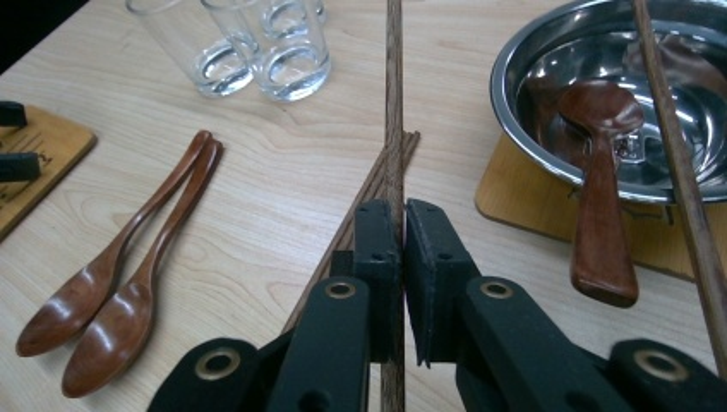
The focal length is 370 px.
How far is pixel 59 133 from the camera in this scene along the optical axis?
348 mm

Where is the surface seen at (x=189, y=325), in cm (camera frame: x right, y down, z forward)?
(-10.2, 7.1, 22.0)

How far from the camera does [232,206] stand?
25.9cm

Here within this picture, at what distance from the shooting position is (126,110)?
1.160 feet

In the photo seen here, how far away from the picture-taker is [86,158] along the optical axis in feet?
1.08

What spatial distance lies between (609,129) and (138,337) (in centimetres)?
27.4

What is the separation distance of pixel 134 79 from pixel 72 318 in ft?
0.84

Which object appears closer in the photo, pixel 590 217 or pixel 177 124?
pixel 590 217

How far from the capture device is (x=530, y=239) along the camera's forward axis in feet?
0.64

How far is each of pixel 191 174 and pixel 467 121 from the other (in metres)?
0.21

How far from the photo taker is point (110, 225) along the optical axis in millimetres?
278

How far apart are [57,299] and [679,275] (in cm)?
34.6

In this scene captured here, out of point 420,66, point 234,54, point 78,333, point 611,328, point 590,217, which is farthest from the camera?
point 234,54

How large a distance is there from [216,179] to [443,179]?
0.17 m

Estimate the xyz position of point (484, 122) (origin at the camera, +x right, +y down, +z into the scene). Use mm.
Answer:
(80, -54, 243)

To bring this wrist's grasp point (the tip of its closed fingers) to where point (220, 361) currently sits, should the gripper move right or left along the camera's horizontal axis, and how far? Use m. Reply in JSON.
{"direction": "left", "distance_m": 0.031}

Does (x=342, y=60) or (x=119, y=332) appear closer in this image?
(x=119, y=332)

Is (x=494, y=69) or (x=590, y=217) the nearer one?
(x=590, y=217)

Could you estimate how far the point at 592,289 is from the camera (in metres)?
0.09

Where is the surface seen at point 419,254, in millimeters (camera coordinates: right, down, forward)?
(13, 11, 84)

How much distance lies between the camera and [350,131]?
267 mm

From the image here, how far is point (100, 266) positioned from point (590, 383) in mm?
280

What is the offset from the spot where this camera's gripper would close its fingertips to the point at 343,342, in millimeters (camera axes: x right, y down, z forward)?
(-12, 15, -55)

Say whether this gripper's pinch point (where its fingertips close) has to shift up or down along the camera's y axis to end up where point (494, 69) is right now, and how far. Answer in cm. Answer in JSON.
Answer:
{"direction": "up", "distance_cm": 7.8}

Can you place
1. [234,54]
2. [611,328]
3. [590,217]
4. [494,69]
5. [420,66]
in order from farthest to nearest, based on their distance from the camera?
[234,54] → [420,66] → [494,69] → [611,328] → [590,217]

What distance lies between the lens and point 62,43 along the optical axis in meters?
0.47

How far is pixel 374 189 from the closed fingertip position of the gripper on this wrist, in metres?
0.12
